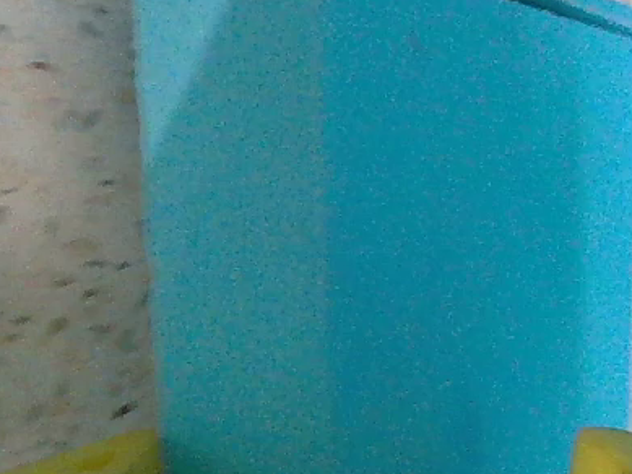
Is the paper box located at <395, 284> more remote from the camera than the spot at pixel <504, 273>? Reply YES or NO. NO
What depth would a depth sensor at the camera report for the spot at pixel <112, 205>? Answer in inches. In this image, the depth of the spot at pixel <112, 205> is roughly 4.4 in.
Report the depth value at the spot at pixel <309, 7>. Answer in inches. Measured from the camera, the spot at pixel <309, 7> is 2.9 in away.
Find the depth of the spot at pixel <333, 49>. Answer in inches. From the viewpoint of this photo, the spot at pixel <333, 49> is 2.9 in away.
